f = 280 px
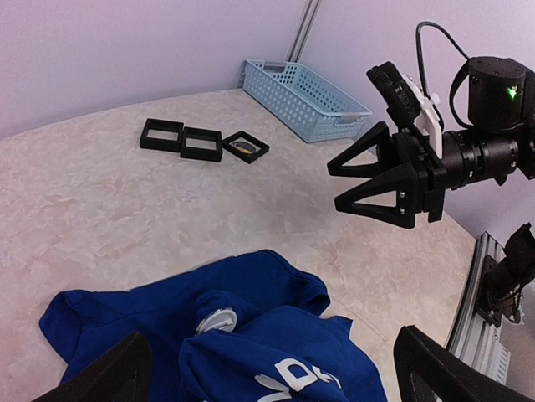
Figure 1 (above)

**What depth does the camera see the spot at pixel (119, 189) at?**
14.8 in

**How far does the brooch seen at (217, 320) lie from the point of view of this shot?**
8.6 in

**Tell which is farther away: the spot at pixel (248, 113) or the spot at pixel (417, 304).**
the spot at pixel (248, 113)

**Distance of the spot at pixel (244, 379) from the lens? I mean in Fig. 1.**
6.8 in

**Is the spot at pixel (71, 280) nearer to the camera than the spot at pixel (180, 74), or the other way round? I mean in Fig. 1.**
the spot at pixel (71, 280)

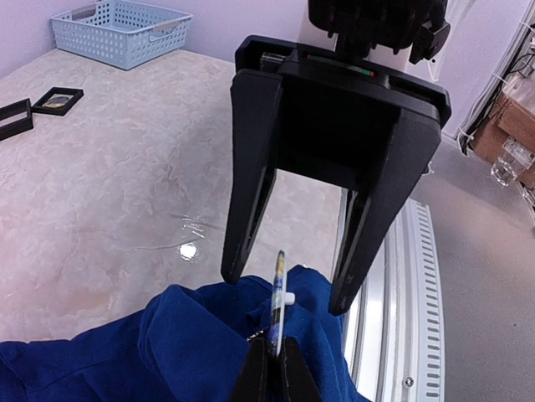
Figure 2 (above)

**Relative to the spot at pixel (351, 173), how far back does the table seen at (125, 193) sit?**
6.2 in

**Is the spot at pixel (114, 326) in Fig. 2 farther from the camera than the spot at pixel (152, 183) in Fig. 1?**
no

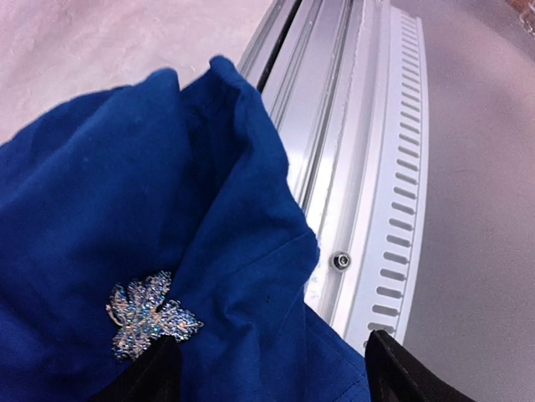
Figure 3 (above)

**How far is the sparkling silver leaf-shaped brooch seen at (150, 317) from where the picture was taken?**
3.9 in

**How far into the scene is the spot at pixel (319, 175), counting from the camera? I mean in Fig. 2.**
5.9 in

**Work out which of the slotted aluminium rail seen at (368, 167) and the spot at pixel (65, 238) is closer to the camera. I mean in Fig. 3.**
the spot at pixel (65, 238)

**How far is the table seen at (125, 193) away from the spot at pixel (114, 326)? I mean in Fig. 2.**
6.0 in

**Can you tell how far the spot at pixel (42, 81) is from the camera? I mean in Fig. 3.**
6.9 in

